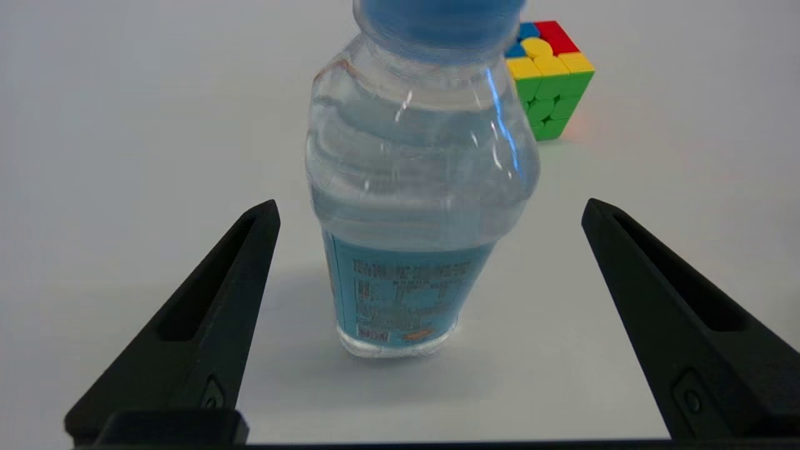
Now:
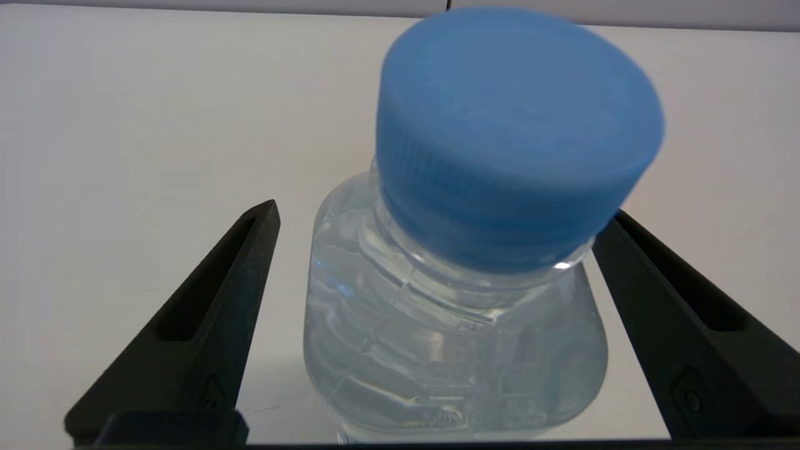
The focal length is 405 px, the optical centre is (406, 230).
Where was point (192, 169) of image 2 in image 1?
[192, 108]
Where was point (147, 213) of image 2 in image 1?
[151, 146]
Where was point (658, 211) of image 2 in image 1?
[626, 148]
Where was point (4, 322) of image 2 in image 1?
[27, 235]
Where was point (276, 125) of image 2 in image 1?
[270, 70]
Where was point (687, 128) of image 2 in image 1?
[658, 76]
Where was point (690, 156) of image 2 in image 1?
[660, 101]
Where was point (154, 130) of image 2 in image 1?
[154, 74]
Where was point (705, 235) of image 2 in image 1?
[669, 169]
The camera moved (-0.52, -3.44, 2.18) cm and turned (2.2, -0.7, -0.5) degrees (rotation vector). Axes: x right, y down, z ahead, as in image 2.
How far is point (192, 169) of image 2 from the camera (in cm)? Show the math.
In image 1: (192, 108)
Lens distortion: small
With the camera's turn undone = (192, 108) rotated by (-2.2, 0.7, 0.5) degrees = (202, 124)
Disparity in y = 124 − 169 = -45 px
Pixels from centre = 124 − 230 = -106 px
Depth = (focal length × move down − pixels from centre × move ahead) ÷ disparity = (405 × (-3.44) − (-106) × 2.18) ÷ (-45) = (-1393.2 − (-231.08)) ÷ (-45) = -1162.12 ÷ (-45) = 25.8 cm
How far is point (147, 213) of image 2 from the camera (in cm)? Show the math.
In image 1: (151, 146)
Lens distortion: small
With the camera's turn undone = (151, 146) rotated by (-2.2, 0.7, 0.5) degrees = (160, 161)
Disparity in y = 161 − 213 = -52 px
Pixels from centre = 161 − 230 = -69 px
Depth = (focal length × move down − pixels from centre × move ahead) ÷ disparity = (405 × (-3.44) − (-69) × 2.18) ÷ (-52) = (-1393.2 − (-150.42)) ÷ (-52) = -1242.78 ÷ (-52) = 23.9 cm
